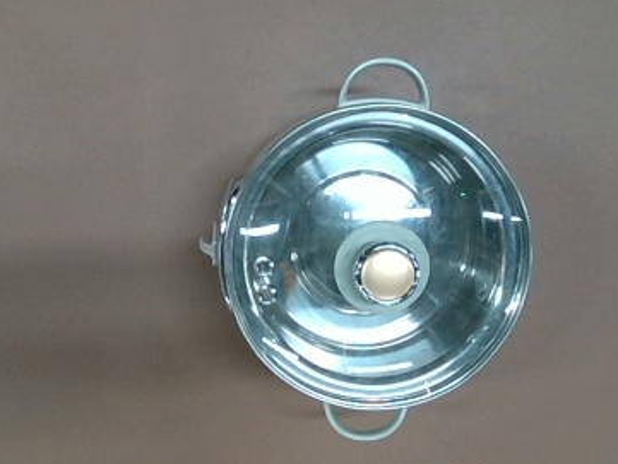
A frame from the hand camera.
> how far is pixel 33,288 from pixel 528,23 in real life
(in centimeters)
53.5 centimetres
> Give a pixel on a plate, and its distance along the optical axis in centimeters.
I'd need a view that shows the plate, and this one doesn't.
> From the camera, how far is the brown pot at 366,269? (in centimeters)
No brown pot in view, so I can't say.
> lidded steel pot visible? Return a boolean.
True
